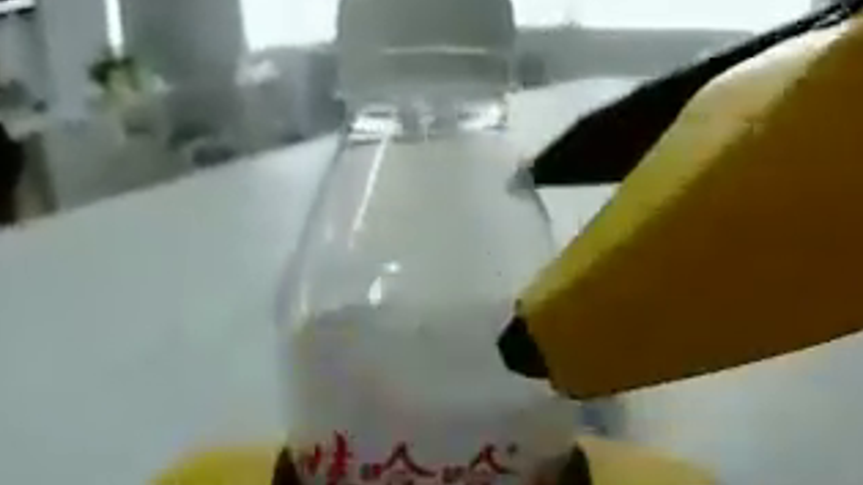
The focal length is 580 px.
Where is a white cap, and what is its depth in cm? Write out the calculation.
Pixel: (406, 26)
Endpoints: (337, 33), (513, 30)
Span in pixels = √((513 − 337)² + (33 − 30)²) = 176 px
True span ≈ 3.0 cm
Distance = focal length × true span ÷ span in pixels = 580 × 3.0 ÷ 176 = 9.9 cm
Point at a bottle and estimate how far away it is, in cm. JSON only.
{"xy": [431, 456], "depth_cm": 8.4}
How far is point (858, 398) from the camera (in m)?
0.280
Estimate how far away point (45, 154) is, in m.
2.470
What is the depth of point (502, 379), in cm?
8.5
